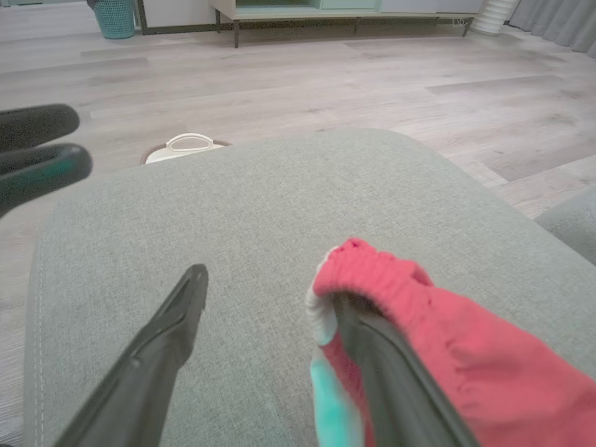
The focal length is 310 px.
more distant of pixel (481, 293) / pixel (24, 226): Pixel (24, 226).
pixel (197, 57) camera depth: 1.64 metres.
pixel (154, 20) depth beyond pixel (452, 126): 0.40 metres.
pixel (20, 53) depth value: 1.47 metres.
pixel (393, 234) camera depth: 0.28 metres.
